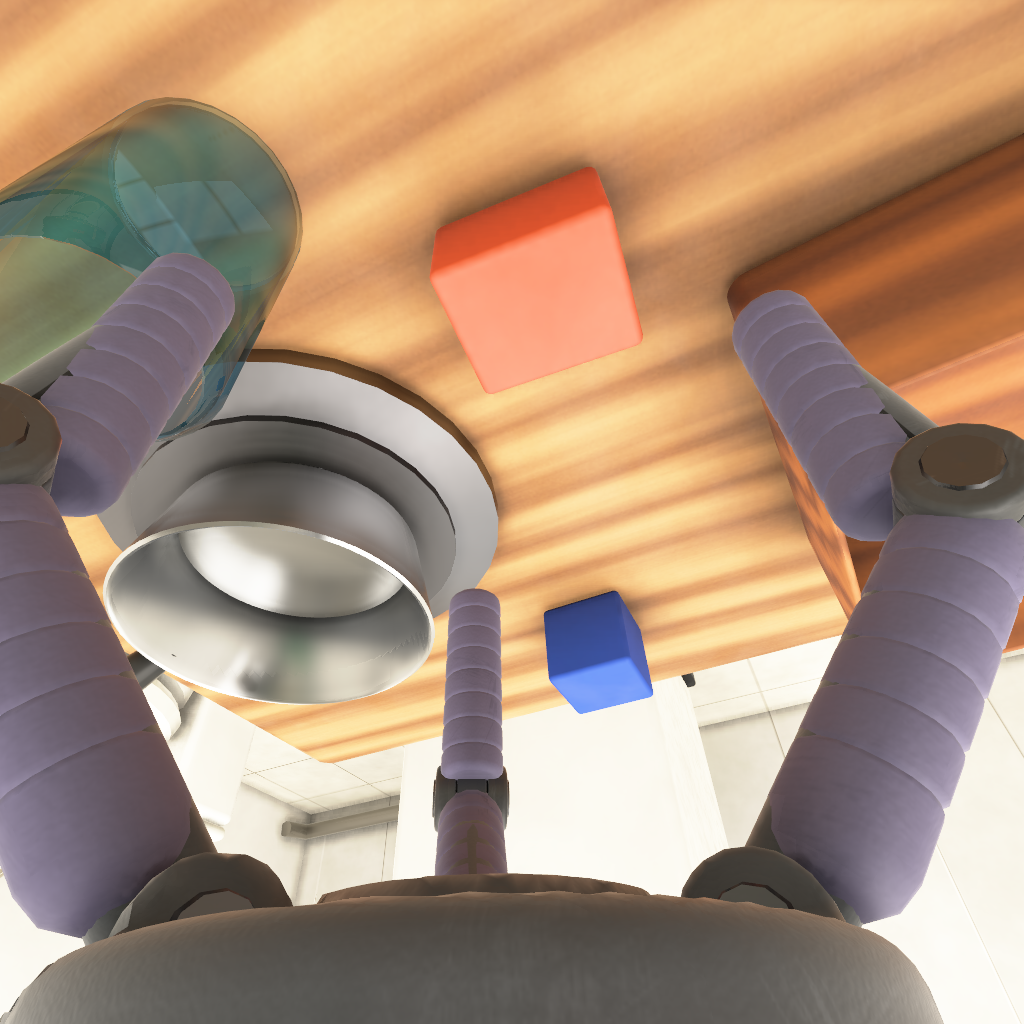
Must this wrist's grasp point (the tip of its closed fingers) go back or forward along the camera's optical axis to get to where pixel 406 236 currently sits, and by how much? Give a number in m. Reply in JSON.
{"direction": "forward", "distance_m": 0.096}

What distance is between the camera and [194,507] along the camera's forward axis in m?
0.24

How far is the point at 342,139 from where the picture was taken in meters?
0.20

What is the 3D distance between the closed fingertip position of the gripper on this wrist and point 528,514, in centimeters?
20.2

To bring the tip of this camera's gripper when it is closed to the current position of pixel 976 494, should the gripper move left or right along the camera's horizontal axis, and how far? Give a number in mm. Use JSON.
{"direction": "right", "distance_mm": 56}

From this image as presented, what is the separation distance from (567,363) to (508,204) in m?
0.06

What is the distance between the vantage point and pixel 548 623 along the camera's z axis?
383 mm

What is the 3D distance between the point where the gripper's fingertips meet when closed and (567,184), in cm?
12.0

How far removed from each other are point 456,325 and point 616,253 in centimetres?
5.6

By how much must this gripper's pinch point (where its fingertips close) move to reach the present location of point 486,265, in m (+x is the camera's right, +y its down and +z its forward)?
(-0.002, -0.061, 0.064)

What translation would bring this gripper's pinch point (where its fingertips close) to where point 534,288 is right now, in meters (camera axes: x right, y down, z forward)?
(0.013, -0.056, 0.070)

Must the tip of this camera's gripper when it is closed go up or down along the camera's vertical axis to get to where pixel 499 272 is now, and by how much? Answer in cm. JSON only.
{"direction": "up", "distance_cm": 5.9}

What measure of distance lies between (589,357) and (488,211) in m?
0.06

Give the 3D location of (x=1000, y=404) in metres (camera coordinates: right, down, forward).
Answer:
(0.224, -0.049, 0.284)

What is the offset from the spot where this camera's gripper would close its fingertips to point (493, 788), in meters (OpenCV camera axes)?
(0.002, 0.077, 0.007)

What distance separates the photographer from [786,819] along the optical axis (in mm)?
58

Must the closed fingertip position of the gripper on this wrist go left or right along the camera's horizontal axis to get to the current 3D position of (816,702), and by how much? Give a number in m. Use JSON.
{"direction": "right", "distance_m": 0.038}

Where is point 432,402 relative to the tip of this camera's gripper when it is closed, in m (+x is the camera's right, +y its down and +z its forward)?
(-0.030, -0.033, 0.148)

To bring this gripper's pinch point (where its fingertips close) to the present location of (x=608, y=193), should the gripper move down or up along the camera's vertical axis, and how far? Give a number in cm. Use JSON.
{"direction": "up", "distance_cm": 9.5}

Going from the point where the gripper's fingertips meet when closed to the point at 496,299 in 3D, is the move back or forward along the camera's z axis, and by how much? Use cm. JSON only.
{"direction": "forward", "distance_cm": 7.2}
